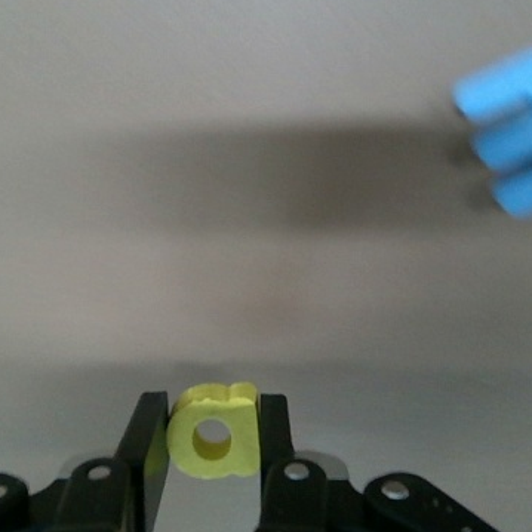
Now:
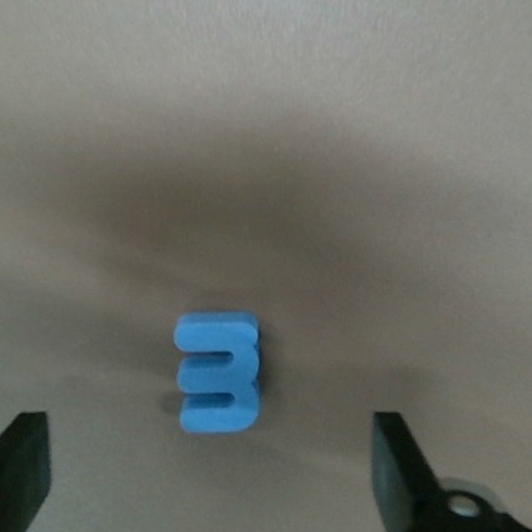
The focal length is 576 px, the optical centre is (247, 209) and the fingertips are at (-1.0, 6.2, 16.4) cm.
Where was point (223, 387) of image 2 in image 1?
out of view
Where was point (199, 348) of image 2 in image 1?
[492, 110]
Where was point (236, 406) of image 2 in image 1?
out of view
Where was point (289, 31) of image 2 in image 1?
out of view
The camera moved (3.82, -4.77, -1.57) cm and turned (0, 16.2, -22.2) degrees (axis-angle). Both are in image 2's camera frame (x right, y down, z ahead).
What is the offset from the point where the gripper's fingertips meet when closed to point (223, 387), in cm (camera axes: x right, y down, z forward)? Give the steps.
In image 1: out of view, so can't triangulate
Depth by eye ≈ 16.9 cm
Right of the camera = (x − centre x) × depth ÷ focal length = (223 − 247) × 16.9 ÷ 576 = -0.7 cm
Down from the camera = (y − centre y) × depth ÷ focal length = (387 − 209) × 16.9 ÷ 576 = 5.2 cm
Offset = (right, down, depth) − fingertips = (-0.7, 5.2, 16.9) − (-1.0, 6.2, 16.4) = (0.3, -1.0, 0.5) cm
Between the fingers? maybe
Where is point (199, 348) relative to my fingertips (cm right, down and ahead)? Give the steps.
In image 1: (492, 110)
Lens distortion: small
Without the rotation = (492, 110) rotated by (0, -16.2, 22.2) degrees = (337, 180)
Shift in y = 180 − 348 = -168 px
Pixels from centre = 180 − 209 = -29 px
Depth = (focal length × move down − pixels from centre × move ahead) ÷ shift = (576 × (-4.77) − (-29) × (-1.57)) ÷ (-168) = (-2747.52 − 45.53) ÷ (-168) = -2793.05 ÷ (-168) = 16.6 cm
Right of the camera = (x − centre x) × depth ÷ focal length = (199 − 247) × 16.6 ÷ 576 = -1.4 cm
Down from the camera = (y − centre y) × depth ÷ focal length = (348 − 209) × 16.6 ÷ 576 = 4.0 cm
Offset = (right, down, depth) − fingertips = (-1.4, 4.0, 16.6) − (-1.0, 6.2, 16.4) = (-0.4, -2.2, 0.2) cm
Between the fingers? no
